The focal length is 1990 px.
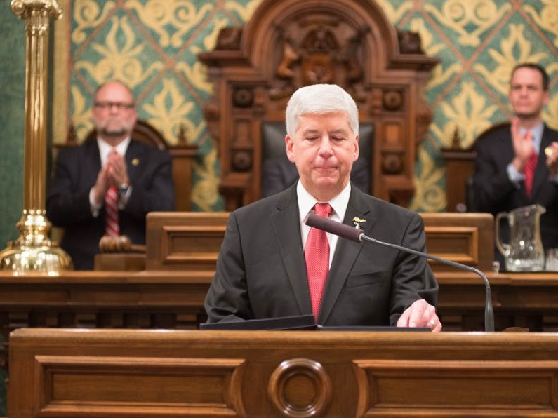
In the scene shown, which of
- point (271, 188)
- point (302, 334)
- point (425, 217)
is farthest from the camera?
point (271, 188)

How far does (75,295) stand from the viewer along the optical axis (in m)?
7.60

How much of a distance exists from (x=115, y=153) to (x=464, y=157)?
120 inches

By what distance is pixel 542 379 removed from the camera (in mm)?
3689

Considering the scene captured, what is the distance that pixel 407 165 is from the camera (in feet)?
37.3

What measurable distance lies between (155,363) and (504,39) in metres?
8.26

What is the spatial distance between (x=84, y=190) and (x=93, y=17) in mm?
1948

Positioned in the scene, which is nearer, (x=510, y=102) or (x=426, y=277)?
(x=426, y=277)

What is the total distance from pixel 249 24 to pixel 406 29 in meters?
0.97

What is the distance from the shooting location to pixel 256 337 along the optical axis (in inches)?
146

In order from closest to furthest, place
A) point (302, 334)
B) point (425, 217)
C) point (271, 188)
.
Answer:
point (302, 334) < point (425, 217) < point (271, 188)

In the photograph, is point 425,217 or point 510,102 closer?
point 425,217

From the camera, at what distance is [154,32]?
38.6 ft

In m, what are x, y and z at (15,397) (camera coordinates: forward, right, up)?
(3.74, -0.49, -0.35)

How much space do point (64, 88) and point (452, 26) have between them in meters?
2.31

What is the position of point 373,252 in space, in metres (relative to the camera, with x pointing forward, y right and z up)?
(5.22, 0.25, -0.11)

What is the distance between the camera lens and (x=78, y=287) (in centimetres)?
758

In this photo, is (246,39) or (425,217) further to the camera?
(246,39)

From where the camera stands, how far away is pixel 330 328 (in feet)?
13.4

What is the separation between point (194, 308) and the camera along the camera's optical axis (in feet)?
24.3

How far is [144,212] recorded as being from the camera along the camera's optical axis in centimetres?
985

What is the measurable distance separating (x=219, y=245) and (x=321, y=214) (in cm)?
219

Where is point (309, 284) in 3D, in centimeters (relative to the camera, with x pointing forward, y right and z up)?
(515, 8, -20)
